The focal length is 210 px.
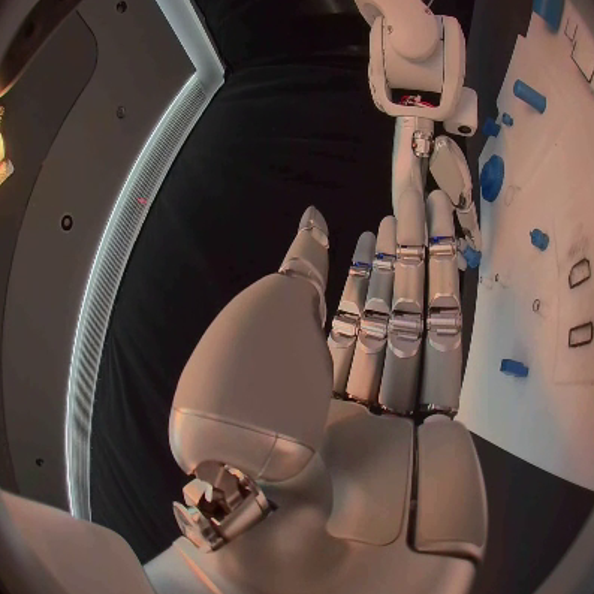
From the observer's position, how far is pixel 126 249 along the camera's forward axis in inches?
39.47

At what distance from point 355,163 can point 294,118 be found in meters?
0.402

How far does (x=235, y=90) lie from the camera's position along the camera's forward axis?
107.0 cm

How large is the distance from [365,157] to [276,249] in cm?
45.4

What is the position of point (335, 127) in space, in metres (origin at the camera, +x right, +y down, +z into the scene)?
(0.168, -0.594, 0.752)

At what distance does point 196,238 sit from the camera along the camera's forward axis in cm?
85.1

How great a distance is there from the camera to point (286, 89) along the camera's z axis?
2.992ft

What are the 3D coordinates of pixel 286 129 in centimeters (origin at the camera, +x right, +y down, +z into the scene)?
(-5.6, -63.9, 83.3)

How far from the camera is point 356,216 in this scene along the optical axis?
0.647 m

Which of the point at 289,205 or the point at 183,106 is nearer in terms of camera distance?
the point at 289,205

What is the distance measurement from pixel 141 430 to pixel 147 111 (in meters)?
1.471

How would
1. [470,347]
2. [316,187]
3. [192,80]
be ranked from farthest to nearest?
[192,80]
[316,187]
[470,347]

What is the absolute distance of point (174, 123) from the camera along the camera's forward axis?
101.5cm

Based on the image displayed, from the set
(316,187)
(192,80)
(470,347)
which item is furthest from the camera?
(192,80)

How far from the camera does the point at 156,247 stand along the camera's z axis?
3.091 ft

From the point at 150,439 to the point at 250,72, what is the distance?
189.8 centimetres

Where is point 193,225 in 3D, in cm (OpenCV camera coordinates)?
(-50.0, -26.9, 87.6)

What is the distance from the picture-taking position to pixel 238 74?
1.129 m

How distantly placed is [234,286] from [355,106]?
848 mm

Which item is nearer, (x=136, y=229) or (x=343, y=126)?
(x=343, y=126)

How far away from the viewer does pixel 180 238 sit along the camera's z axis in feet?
2.918

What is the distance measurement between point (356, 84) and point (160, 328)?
1.372m

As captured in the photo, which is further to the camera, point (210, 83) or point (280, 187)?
point (210, 83)
